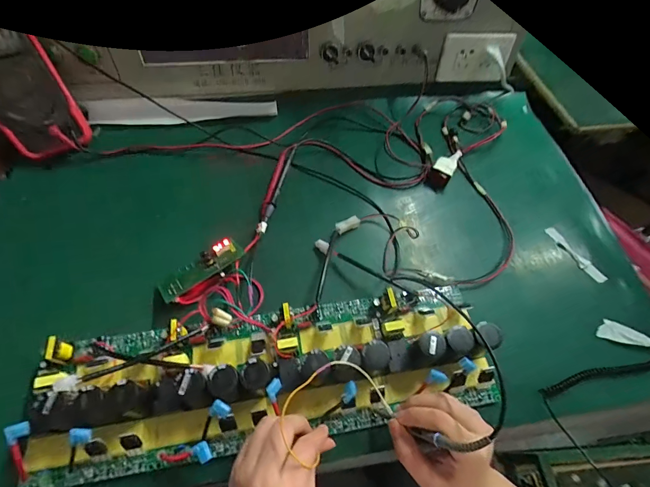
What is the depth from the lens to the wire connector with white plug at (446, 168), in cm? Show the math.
Edges: (458, 150), (432, 190)
Physical span parallel to the image plane ≈ 7.5 cm
Span in the image = sqrt((458 - 432)^2 + (190 - 150)^2) = 48 px
Focal length ≈ 340 px
Distance from the camera = focal length * physical span / span in the image = 340 * 7.5 / 48 = 53.1 cm
